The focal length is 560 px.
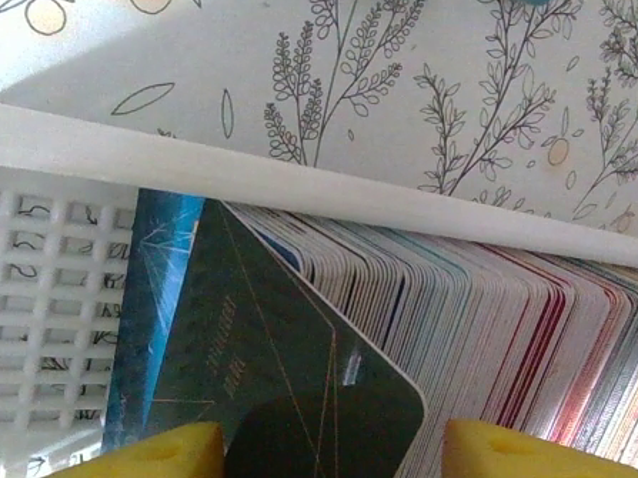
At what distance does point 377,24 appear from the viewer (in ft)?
0.44

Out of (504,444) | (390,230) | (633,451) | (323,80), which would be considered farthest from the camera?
(633,451)

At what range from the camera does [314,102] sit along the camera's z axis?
0.443ft

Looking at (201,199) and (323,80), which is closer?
(201,199)

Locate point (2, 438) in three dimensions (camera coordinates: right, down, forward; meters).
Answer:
(-0.074, 0.047, 0.131)

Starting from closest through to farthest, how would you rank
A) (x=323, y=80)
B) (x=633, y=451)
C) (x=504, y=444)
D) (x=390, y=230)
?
(x=504, y=444), (x=390, y=230), (x=323, y=80), (x=633, y=451)

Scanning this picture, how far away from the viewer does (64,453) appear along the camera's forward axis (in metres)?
0.14

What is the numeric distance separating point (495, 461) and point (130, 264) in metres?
0.09

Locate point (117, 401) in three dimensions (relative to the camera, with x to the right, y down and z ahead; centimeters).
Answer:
(-4.7, 3.8, 13.2)

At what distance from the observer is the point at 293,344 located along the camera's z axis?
0.265 feet

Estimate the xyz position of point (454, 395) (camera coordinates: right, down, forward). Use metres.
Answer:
(0.027, 0.031, 0.110)

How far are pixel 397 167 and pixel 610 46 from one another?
0.272ft

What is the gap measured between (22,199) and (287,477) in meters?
0.08

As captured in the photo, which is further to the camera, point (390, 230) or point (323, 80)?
point (323, 80)

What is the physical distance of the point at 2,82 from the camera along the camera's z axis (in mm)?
105

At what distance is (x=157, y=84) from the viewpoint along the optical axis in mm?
118

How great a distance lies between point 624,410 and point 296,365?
11.2 cm

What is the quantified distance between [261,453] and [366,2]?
0.10 meters

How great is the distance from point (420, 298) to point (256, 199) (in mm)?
33

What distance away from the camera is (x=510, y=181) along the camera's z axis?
6.89 inches

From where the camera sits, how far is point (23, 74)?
0.348 feet

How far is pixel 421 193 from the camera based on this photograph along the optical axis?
0.11 meters

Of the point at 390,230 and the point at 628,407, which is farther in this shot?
the point at 628,407
